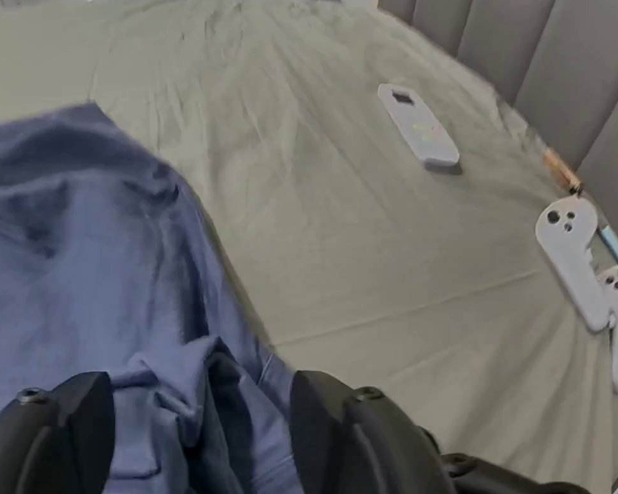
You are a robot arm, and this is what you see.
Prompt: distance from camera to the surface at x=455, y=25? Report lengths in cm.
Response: Roughly 57.2 cm.

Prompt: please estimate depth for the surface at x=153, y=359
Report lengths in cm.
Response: Roughly 15.1 cm.

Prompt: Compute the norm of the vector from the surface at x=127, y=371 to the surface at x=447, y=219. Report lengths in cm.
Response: Roughly 26.5 cm.

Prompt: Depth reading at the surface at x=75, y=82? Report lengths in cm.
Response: Roughly 29.8 cm.

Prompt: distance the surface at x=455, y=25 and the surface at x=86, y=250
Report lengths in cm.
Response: Roughly 70.5 cm.

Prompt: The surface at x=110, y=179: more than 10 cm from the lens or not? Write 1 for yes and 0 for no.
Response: 1

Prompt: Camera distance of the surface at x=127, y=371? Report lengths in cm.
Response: Roughly 14.5 cm.

